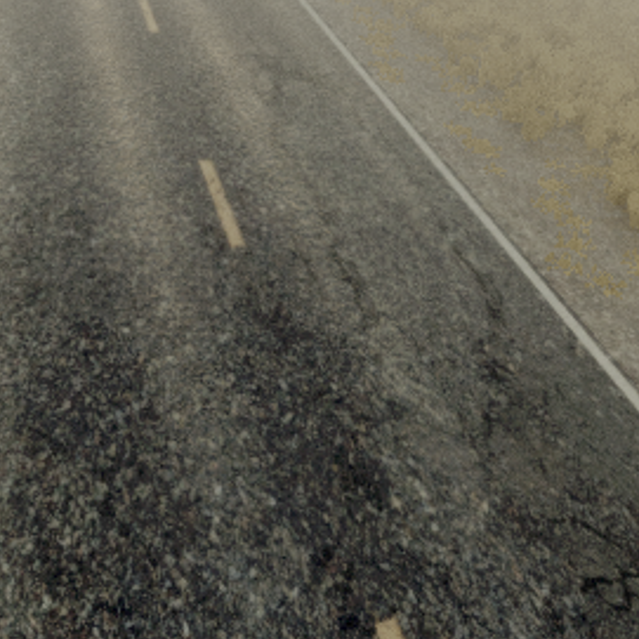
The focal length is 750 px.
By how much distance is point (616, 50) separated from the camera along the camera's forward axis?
661 inches

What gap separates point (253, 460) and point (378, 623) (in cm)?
188

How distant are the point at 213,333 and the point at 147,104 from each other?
5.75 m

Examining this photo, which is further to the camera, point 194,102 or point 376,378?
point 194,102

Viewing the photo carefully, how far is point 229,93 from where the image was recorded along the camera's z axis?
13013 mm

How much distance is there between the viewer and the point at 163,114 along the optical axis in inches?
480

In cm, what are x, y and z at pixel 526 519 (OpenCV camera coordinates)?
(188, 179, 670)

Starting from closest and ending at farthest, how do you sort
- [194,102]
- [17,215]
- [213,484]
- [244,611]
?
[244,611] < [213,484] < [17,215] < [194,102]

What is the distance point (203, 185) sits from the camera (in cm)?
1062

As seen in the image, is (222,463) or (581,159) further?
(581,159)

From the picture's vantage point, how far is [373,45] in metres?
16.1

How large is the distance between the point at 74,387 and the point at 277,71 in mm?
8400

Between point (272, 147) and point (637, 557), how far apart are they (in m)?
7.83

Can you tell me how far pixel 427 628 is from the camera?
5.85 metres

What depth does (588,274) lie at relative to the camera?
32.8 ft

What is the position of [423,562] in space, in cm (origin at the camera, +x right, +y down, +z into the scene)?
(88, 202, 629)

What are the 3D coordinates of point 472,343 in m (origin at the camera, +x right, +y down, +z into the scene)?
(1.77, 0.26, 8.52)

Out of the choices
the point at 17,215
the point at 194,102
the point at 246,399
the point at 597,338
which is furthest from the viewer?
the point at 194,102

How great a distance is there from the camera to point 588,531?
6.67 metres

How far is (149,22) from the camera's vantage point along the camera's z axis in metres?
15.2

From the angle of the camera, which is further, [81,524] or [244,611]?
[81,524]

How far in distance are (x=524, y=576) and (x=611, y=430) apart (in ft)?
7.19

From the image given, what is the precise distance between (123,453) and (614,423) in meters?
4.94
